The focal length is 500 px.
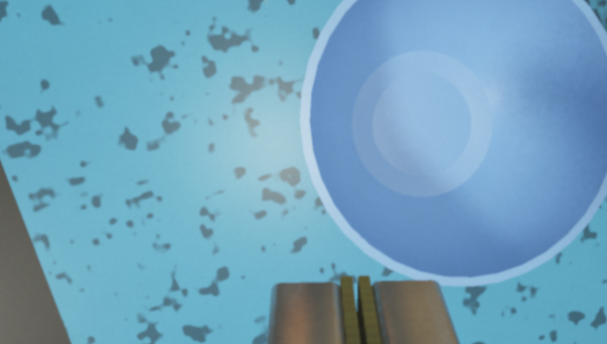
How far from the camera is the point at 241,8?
199 mm

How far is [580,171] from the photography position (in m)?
0.180

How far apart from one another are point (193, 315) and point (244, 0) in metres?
0.128

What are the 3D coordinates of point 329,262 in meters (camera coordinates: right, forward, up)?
(0.011, 0.208, -0.038)

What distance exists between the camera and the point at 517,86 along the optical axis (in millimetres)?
200

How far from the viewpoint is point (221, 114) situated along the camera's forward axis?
0.200m

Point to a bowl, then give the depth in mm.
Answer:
(462, 115), 208 mm

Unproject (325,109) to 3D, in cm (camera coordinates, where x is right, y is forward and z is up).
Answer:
(0.8, 18.6, 2.3)

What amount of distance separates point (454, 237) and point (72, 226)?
148mm

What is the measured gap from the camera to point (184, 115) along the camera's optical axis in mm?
199

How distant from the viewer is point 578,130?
0.184m

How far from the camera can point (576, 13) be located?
16.8 cm

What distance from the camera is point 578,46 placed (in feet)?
0.576
